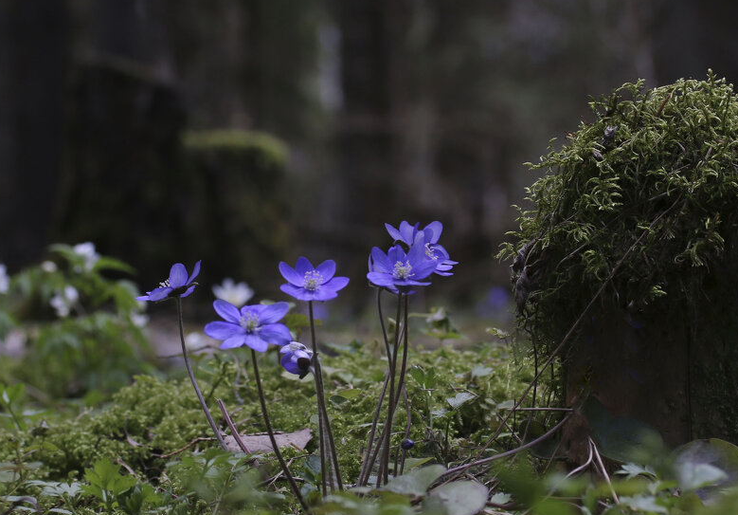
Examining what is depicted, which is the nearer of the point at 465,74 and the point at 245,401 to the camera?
the point at 245,401

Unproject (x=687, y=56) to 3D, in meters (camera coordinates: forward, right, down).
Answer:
(7.97, 3.24, -2.04)

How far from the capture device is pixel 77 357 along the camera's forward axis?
145 inches

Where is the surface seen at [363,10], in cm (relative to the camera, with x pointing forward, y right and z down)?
(1123, -8, -349)

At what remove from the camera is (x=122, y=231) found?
21.3 feet

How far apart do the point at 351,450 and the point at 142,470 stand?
71cm

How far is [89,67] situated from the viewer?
22.3ft

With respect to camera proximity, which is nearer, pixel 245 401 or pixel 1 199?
pixel 245 401

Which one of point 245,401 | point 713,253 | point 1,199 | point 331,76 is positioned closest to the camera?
point 713,253

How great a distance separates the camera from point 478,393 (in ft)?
8.11

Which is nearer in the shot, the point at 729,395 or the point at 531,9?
the point at 729,395

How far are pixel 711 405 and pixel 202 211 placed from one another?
18.1ft

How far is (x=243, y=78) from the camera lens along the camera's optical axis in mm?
19038

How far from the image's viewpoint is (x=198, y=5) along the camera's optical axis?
14.4 m

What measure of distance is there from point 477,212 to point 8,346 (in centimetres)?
753

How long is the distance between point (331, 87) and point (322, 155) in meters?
6.28

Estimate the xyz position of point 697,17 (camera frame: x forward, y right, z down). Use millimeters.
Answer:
(7933, 3335, -2431)

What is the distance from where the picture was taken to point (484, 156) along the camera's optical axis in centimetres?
1893

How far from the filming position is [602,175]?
199 centimetres

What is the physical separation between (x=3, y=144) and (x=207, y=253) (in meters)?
18.0

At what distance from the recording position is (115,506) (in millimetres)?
2207

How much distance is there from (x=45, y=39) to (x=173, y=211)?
19.5ft

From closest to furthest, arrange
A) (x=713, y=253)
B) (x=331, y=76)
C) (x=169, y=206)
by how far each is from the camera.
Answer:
(x=713, y=253) < (x=169, y=206) < (x=331, y=76)
